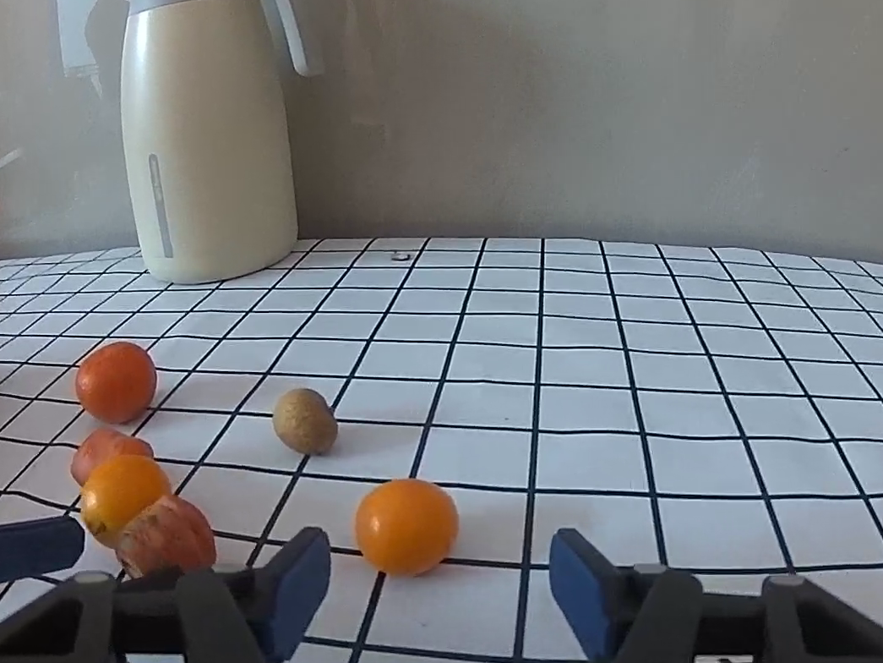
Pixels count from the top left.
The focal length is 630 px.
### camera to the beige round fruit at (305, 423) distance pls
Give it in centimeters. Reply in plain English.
The estimated depth of the beige round fruit at (305, 423) from the camera is 25.5 centimeters.

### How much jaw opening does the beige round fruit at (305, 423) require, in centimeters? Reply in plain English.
For the beige round fruit at (305, 423), the width is 2.5 centimeters.

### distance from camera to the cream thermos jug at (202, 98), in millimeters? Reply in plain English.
In camera coordinates, the cream thermos jug at (202, 98) has a depth of 394 millimeters.

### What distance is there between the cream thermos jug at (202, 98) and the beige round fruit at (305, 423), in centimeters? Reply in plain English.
The distance separating the cream thermos jug at (202, 98) and the beige round fruit at (305, 423) is roughly 28.7 centimeters.

